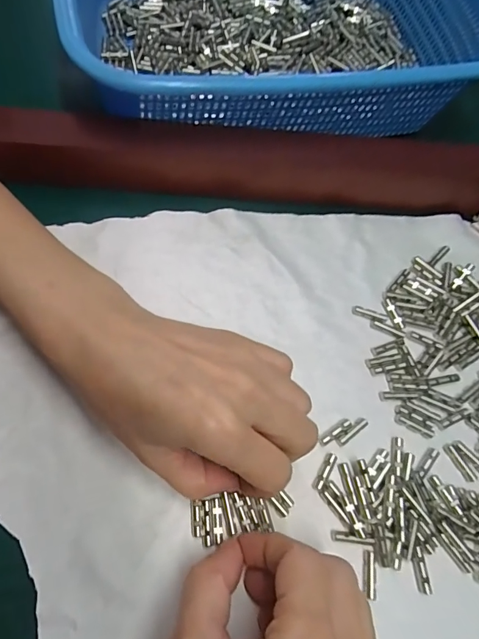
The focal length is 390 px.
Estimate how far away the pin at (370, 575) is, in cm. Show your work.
Opposite edges: (369, 550), (369, 600)
Real size ≈ 2.4 cm
Apparent size = 600 − 550 = 50 px
Depth = focal length × real size ÷ apparent size = 390 × 2.4 ÷ 50 = 18.7 cm
